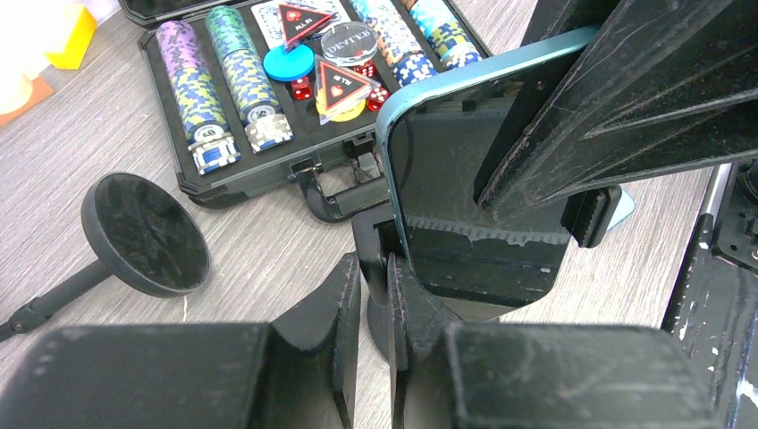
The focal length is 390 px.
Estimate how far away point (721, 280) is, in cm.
36.8
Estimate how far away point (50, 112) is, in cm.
42.4
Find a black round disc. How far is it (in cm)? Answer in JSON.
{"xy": [143, 234], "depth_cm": 29.9}
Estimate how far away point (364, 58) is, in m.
0.383
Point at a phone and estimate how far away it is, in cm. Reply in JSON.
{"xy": [483, 261], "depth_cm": 15.3}
